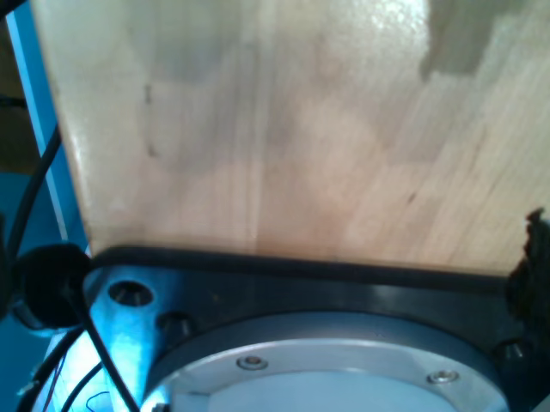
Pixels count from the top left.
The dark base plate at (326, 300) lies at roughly 14.2 centimetres from the camera.
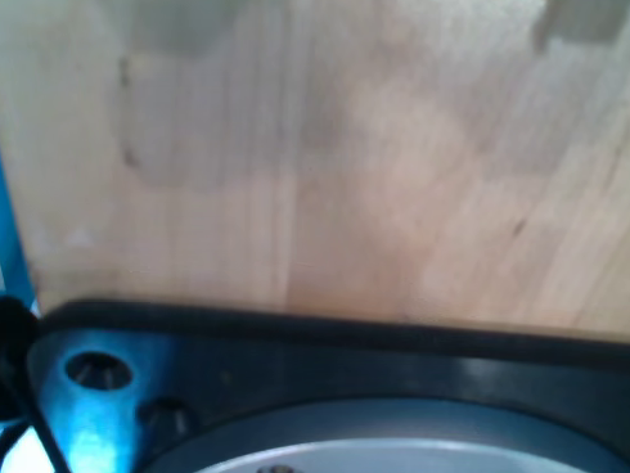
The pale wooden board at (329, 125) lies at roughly 11.1 centimetres from the camera.
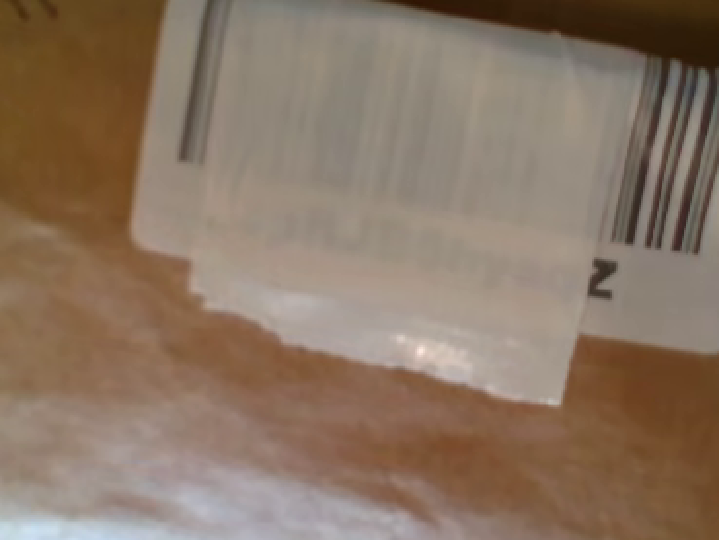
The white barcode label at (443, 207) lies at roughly 14.0 centimetres from the camera.
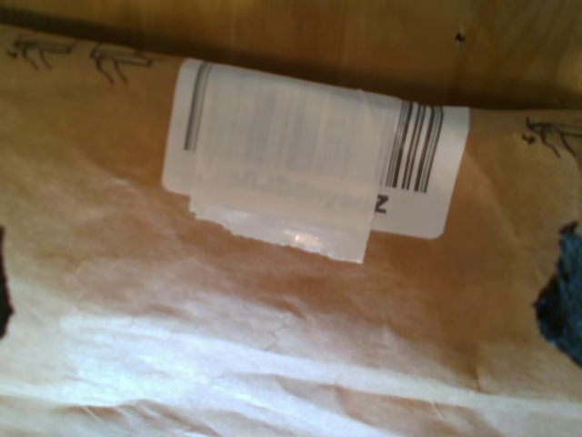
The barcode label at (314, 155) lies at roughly 14.0 centimetres from the camera.
